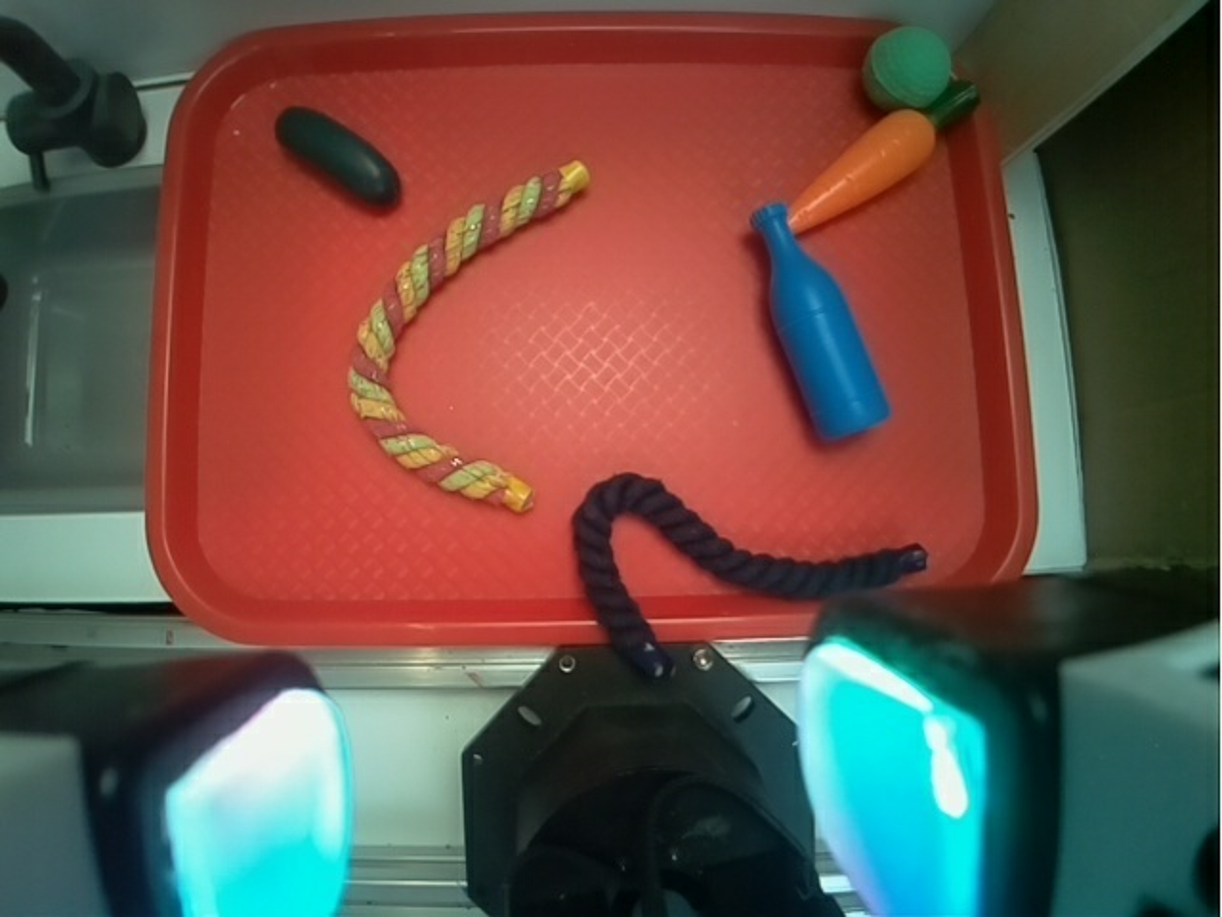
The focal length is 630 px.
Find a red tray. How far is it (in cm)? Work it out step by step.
Location: (212, 533)
Edge pixels: (154, 337), (1017, 319)
Size in the image = √((1017 - 154)² + (337 - 319)²) = 863 px
Real size ≈ 38.5 cm
Distance from the camera = focal length · real size / size in the image = 630 · 38.5 / 863 = 28.1 cm
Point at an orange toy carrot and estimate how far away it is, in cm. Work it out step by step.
Location: (871, 169)
Edge pixels: (863, 133), (902, 180)
Size in the image = √((902 - 863)² + (180 - 133)²) = 61 px
Real size ≈ 2.8 cm
Distance from the camera = focal length · real size / size in the image = 630 · 2.8 / 61 = 28.9 cm
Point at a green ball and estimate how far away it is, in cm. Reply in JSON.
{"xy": [905, 65], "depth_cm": 27.2}
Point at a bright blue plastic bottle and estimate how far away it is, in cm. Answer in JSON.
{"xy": [827, 342], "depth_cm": 25.8}
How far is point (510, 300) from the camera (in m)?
0.280
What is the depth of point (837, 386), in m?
0.258
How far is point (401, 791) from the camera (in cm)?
26.7
